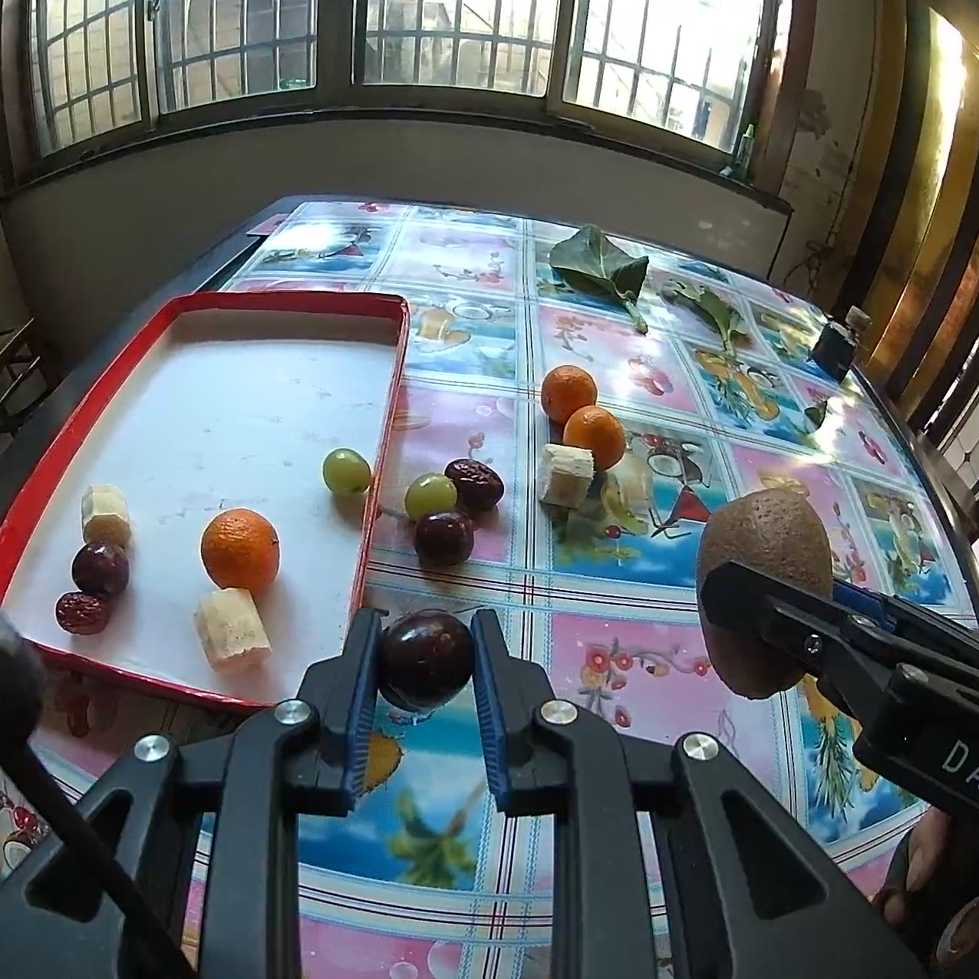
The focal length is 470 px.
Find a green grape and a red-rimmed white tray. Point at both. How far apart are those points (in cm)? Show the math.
Green grape: at (432, 492), depth ≈ 22.0 cm
Red-rimmed white tray: at (228, 398), depth ≈ 27.9 cm
Offset in the image plane ≈ 14.3 cm
Depth offset = 27.9 - 22.0 = 5.9 cm
Straight-line distance = sqrt(offset in the image plane^2 + depth offset^2) = sqrt(14.3^2 + 5.9^2) = 15.5 cm
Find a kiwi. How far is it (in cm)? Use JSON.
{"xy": [769, 530], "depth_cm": 10.9}
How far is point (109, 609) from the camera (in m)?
0.178
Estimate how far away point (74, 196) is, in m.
0.992
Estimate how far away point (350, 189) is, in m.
1.065
